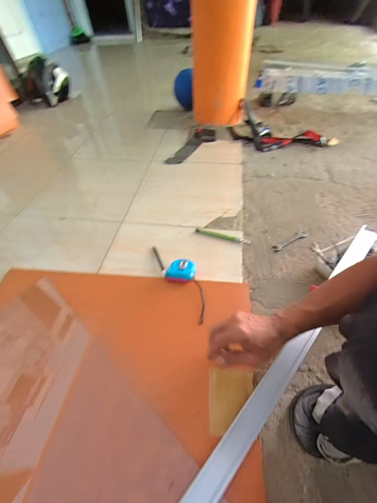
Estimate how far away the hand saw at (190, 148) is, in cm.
106.6
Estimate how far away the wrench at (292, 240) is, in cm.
69.9
